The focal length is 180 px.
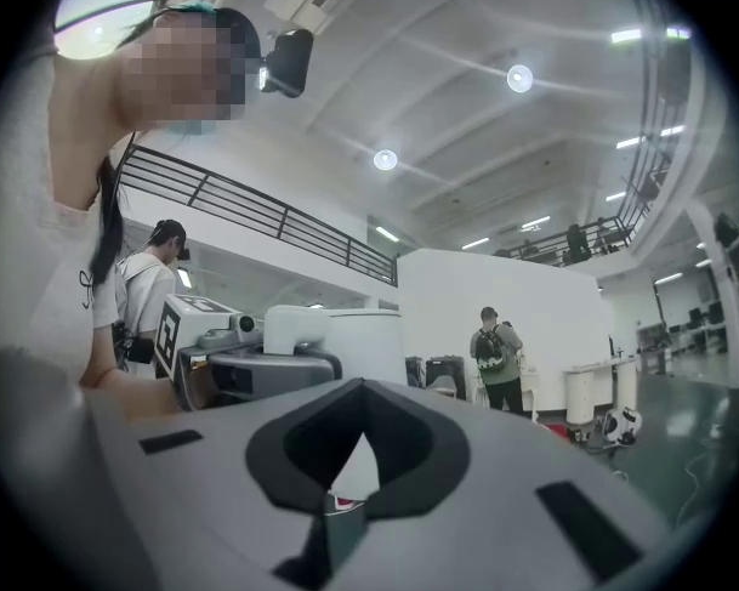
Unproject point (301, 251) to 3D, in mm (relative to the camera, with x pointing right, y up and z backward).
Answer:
(-1214, 777, -3122)

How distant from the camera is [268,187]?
3.133 meters

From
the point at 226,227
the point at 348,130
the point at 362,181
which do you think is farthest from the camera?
the point at 362,181

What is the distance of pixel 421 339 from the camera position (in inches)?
148.64

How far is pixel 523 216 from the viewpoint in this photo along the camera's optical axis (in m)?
5.191

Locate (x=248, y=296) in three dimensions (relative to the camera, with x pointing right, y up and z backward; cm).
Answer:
(-348.4, -4.5, -474.3)

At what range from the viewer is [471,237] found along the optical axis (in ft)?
21.865

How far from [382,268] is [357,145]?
3317mm

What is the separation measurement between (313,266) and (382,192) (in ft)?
12.343

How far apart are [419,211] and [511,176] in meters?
3.195

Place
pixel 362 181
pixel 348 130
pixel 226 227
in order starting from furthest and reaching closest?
pixel 362 181 → pixel 348 130 → pixel 226 227

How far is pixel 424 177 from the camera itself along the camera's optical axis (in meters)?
4.688

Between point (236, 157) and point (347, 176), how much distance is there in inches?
114.27

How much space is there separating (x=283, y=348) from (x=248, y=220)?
3489mm

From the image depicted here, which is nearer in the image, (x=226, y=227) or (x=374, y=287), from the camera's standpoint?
(x=226, y=227)

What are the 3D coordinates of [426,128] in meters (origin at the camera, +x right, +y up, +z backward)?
(1.350, 4.007, -3.348)

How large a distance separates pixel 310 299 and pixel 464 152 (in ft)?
19.124

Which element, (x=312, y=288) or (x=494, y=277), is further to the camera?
(x=312, y=288)

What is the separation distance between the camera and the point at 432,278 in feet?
12.780

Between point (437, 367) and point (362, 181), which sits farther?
point (362, 181)

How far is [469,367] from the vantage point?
2.876 meters

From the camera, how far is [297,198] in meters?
3.547

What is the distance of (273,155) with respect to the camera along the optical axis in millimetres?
3291
